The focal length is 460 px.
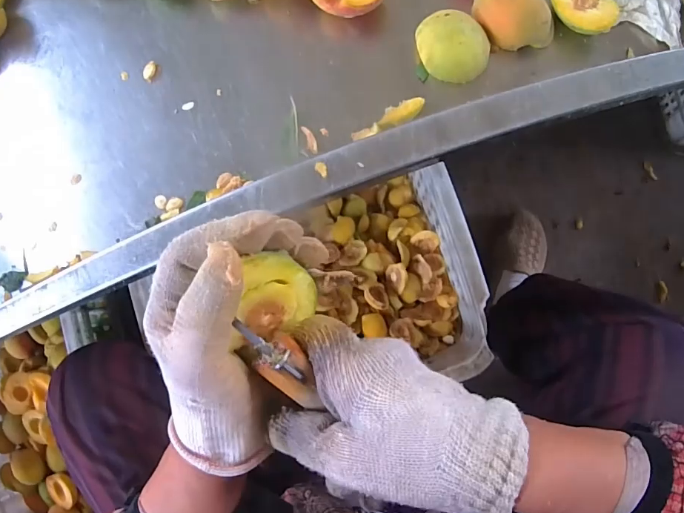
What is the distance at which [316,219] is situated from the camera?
0.558 metres

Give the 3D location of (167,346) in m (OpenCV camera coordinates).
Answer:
(-0.078, 0.040, 0.189)

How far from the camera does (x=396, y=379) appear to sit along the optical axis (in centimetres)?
19.0

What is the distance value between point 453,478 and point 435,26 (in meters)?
0.292

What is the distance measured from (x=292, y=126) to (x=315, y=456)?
0.238m

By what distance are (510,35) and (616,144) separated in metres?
0.522

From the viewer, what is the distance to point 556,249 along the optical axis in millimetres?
677

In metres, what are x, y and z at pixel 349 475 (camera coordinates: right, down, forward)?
(0.005, 0.094, 0.181)

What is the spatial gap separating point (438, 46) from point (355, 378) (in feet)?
0.799

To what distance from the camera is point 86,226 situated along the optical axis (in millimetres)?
350

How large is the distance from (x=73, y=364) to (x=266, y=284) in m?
0.282

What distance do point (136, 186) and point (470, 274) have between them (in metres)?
0.312

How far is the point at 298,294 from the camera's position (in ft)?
0.735

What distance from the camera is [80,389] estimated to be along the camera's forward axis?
357 mm

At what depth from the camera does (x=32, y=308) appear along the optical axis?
0.296 m

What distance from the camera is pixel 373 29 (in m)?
0.339

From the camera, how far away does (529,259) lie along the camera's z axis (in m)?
0.635

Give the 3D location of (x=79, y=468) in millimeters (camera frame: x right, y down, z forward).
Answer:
(-245, 199, 342)
